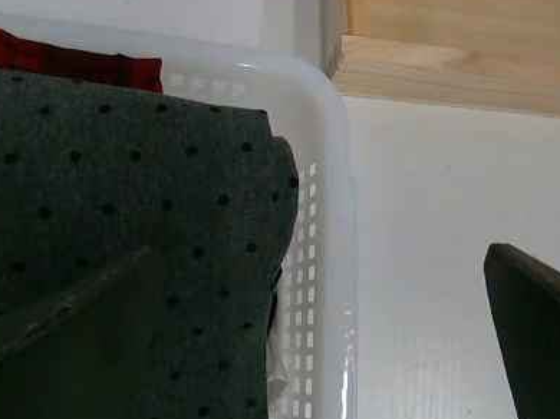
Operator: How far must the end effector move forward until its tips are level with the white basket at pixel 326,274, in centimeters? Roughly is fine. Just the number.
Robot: 5
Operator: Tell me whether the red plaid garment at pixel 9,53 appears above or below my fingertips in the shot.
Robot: above
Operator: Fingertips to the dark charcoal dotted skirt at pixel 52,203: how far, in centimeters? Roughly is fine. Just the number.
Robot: 11
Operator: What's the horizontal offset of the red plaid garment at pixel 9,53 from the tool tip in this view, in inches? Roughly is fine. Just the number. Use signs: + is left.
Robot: +5
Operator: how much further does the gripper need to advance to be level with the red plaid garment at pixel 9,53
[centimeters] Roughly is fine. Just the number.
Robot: 12
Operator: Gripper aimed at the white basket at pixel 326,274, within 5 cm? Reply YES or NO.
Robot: NO
